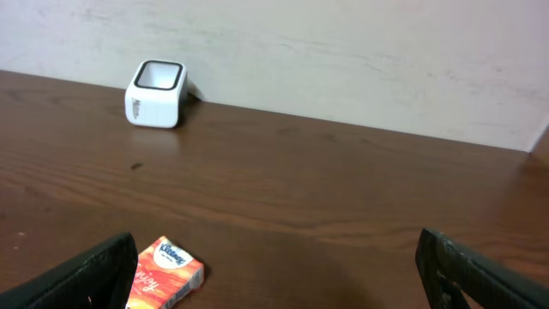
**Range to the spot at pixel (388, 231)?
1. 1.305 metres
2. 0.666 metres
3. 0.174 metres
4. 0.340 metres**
4

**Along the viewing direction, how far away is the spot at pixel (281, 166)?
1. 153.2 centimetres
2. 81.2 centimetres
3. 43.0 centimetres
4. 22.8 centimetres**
3

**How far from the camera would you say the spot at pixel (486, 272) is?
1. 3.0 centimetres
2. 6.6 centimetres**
2

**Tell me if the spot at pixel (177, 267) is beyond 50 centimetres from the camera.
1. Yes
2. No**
2

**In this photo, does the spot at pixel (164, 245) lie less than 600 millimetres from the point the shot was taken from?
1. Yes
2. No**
1

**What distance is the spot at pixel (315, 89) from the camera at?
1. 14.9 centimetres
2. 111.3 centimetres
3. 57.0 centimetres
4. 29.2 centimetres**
3

